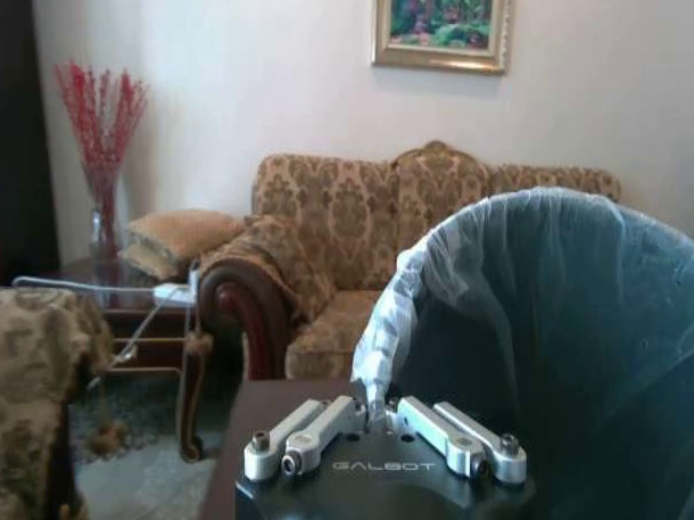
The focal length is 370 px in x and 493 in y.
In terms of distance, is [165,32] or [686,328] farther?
[165,32]

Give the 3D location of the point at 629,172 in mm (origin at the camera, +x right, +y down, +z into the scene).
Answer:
(1881, -436, 2413)

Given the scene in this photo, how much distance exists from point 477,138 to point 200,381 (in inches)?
73.87

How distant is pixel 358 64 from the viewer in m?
2.20

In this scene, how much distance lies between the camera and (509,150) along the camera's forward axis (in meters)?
2.33

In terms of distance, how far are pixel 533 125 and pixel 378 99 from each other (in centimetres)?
99.9

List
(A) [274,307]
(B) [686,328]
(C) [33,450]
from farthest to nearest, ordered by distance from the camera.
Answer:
(A) [274,307] → (C) [33,450] → (B) [686,328]

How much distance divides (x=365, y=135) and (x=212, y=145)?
35.56 inches

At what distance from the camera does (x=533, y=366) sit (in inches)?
10.23

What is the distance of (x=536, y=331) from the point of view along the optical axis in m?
0.26

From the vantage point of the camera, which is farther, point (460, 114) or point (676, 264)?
point (460, 114)

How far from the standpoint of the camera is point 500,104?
2.29 metres

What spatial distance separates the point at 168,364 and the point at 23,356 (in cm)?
66.6

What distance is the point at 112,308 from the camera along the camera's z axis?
1.44m

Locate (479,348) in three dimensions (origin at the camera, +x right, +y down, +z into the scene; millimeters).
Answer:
(93, 47, 257)

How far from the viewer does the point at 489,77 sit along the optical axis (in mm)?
2275

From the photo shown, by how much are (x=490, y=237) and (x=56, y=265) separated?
103.21 inches

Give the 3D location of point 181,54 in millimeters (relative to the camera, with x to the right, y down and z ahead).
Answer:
(-929, -870, 2110)

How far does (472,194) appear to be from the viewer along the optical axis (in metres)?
2.03

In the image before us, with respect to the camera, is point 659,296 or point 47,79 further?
point 47,79

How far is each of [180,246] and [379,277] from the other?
96.5 cm

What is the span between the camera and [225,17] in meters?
2.11

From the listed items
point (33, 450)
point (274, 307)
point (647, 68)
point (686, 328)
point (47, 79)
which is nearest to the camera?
point (686, 328)
